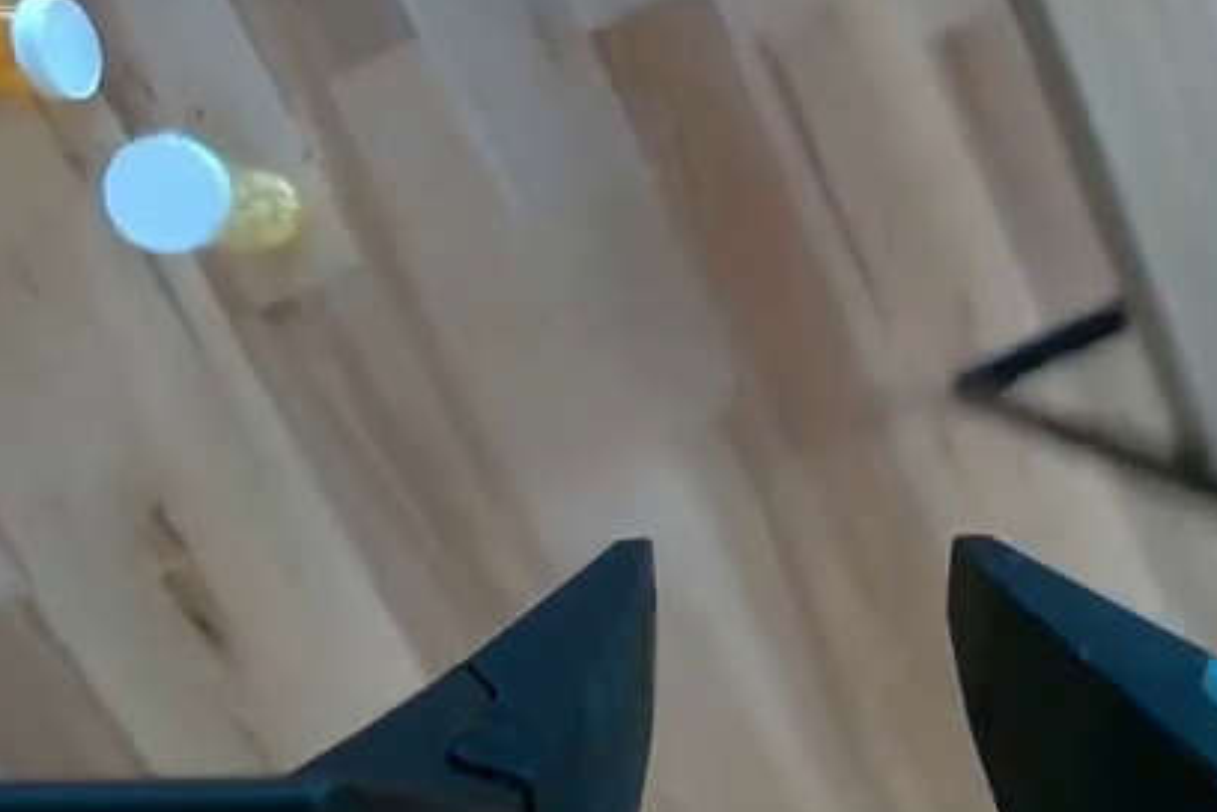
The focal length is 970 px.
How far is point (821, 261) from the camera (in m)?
0.30
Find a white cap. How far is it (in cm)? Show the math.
Pixel: (55, 34)
Edges: (17, 54), (96, 38)
Apparent size = √((96 - 17)² + (54 - 38)²) = 81 px
Physical size ≈ 2.2 cm
Depth = focal length × physical size / apparent size = 970 × 2.2 / 81 = 26.3 cm
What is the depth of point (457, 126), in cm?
28.2
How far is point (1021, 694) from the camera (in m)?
0.09
